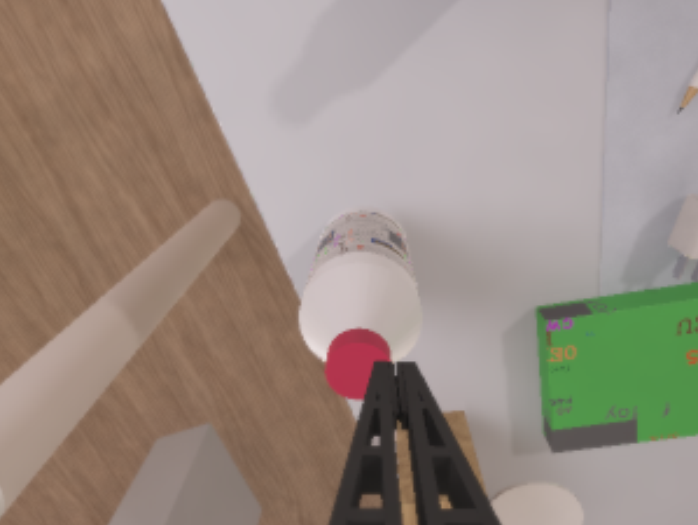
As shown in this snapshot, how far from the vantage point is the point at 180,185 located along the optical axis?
1.262 meters

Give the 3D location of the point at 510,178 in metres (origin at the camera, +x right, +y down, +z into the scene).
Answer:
(0.113, -0.059, 0.348)

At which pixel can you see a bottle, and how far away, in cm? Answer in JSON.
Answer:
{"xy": [360, 297], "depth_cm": 24.2}

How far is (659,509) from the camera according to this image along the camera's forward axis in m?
0.452

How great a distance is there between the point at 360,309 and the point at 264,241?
109.5 centimetres

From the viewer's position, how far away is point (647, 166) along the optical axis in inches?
13.35

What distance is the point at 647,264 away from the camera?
365 mm

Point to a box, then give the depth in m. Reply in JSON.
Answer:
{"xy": [643, 365], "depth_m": 0.367}

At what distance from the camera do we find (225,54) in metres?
0.326

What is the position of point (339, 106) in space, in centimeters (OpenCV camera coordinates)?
(-0.5, -10.5, 33.5)

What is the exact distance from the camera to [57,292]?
1388 millimetres

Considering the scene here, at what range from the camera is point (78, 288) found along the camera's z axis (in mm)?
1380

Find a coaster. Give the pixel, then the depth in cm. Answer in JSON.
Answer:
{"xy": [538, 516], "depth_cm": 45.6}

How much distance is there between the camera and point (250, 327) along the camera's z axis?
4.606 ft
